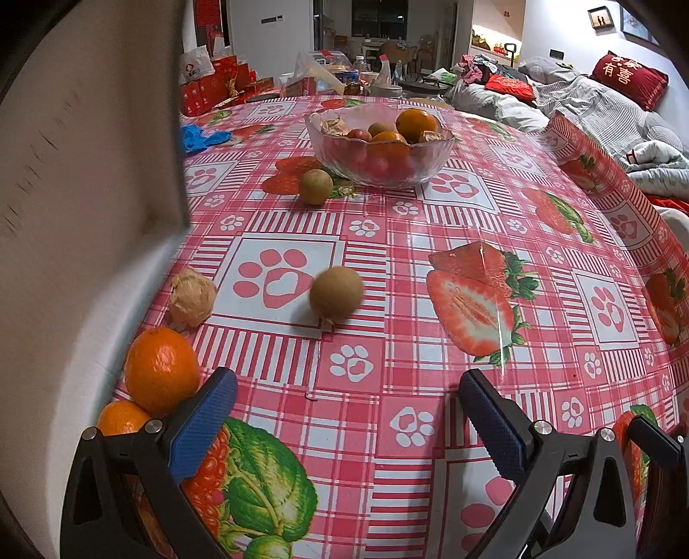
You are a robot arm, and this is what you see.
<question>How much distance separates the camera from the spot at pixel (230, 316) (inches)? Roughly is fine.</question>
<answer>5 in.</answer>
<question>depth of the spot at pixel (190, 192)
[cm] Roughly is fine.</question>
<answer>21 cm.</answer>
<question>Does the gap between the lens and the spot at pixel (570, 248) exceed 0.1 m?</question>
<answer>Yes.</answer>
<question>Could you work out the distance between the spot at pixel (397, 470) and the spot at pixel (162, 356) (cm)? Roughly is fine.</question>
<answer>11 cm.</answer>
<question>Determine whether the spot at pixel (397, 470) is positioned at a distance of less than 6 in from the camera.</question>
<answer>Yes.</answer>
